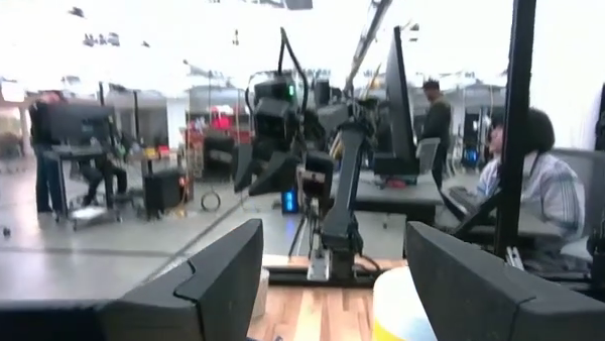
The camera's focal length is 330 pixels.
Question: How far from the camera would you say the spot at pixel (x=216, y=38) is?
Answer: Depth: 4.03 meters.

Question: When you look at this picture and think about how far things are from the camera, which would you say is nearer, the spot at pixel (x=41, y=169) or the spot at pixel (x=211, y=190)?
Answer: Looks like the spot at pixel (x=41, y=169).

Question: i need the depth for the spot at pixel (x=211, y=312)
Answer: 0.06 meters from the camera.

